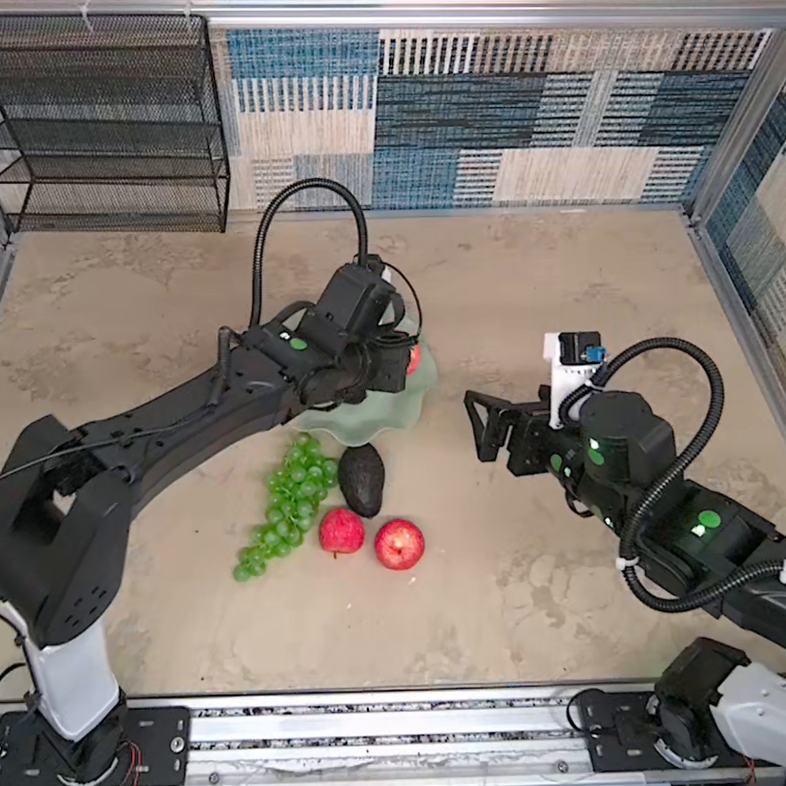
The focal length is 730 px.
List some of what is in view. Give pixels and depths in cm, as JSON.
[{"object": "aluminium horizontal frame bar", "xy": [480, 8], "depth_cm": 100.8}, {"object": "black wire shelf rack", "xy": [79, 123], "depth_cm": 113.0}]
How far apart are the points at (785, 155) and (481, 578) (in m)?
0.74
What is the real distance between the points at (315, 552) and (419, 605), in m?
0.13
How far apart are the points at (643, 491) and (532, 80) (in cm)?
69.9
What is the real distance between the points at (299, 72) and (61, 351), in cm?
53.7
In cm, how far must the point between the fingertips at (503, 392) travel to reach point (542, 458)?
11.1
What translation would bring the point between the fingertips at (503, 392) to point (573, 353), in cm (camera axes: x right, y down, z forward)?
3.5, -5.3, -12.0
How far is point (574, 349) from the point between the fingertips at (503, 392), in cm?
13.9
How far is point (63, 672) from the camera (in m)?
0.56
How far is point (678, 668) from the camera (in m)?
0.68
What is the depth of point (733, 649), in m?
0.67
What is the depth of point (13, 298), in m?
1.14
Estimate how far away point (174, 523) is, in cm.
91.4
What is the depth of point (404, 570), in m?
0.85
